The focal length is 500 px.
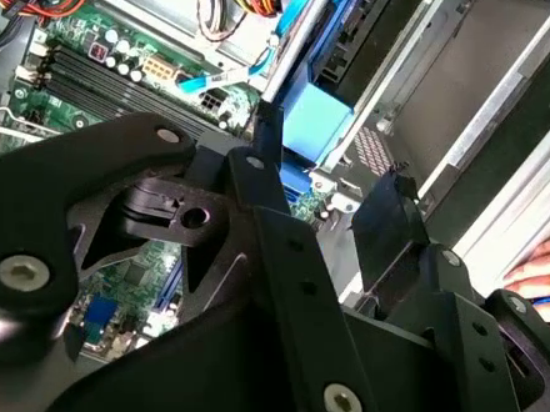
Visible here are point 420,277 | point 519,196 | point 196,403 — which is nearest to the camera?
point 196,403

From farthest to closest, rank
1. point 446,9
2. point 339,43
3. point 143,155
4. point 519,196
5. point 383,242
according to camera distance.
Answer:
point 519,196, point 446,9, point 339,43, point 383,242, point 143,155

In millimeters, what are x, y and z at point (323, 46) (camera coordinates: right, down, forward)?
(19, -61, 189)

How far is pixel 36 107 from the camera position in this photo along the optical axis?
36.0 cm

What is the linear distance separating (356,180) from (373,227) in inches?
3.92

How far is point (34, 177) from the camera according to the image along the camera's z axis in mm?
80

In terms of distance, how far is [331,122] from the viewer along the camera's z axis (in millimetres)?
192

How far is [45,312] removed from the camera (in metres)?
0.062

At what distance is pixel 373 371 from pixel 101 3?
33.0 centimetres

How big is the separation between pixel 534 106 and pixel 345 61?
76 millimetres

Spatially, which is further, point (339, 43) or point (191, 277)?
point (339, 43)

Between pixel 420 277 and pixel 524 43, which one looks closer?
pixel 420 277

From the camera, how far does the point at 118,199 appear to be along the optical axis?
3.92 inches

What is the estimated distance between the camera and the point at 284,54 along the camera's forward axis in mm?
209

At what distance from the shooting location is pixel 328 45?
0.184 m

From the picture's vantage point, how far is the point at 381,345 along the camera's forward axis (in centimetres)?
8.5

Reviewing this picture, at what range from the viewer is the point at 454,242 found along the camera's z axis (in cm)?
21.6

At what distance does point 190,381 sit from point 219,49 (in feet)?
1.023

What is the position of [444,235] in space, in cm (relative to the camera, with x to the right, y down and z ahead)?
(7.5, 1.3, 21.5)

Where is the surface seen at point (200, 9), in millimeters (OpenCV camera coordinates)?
(-48, -127, 319)

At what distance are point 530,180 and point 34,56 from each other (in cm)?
37.6

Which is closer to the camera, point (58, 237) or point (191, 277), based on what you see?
point (58, 237)

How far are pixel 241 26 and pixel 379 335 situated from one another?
0.292 m
